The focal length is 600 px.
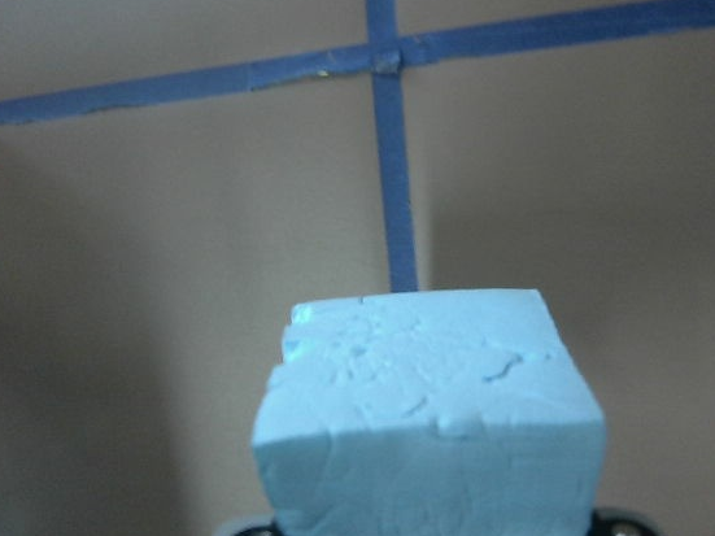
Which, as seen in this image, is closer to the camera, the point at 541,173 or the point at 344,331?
the point at 344,331

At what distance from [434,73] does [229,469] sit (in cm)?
17.3

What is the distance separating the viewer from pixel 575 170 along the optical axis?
0.191 metres

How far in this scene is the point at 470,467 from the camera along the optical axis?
0.346ft

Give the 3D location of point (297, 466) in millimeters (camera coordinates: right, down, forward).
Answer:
(-10, 34, 105)

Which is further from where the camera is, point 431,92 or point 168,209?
point 168,209

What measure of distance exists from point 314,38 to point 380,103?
32 millimetres

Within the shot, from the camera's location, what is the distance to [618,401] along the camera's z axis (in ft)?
0.657

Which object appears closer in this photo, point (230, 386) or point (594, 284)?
point (594, 284)

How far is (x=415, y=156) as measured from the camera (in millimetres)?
204

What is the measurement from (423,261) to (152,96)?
0.118 m

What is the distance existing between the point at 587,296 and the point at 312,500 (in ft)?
0.416

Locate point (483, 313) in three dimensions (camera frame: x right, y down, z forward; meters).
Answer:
(0.029, 0.010, 0.138)

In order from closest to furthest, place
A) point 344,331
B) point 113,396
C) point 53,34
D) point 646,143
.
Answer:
point 344,331
point 646,143
point 53,34
point 113,396

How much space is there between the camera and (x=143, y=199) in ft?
0.776

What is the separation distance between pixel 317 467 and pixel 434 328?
1.64 inches

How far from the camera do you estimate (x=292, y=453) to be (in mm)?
104

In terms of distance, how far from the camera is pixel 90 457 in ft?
0.879

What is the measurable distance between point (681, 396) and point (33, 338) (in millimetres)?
255

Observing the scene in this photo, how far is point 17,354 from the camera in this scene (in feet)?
0.880

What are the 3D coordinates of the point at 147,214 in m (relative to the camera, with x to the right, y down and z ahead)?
(-0.081, -0.021, 0.237)

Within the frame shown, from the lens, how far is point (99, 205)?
9.55 inches

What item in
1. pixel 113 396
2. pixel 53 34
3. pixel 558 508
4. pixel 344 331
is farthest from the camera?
pixel 113 396
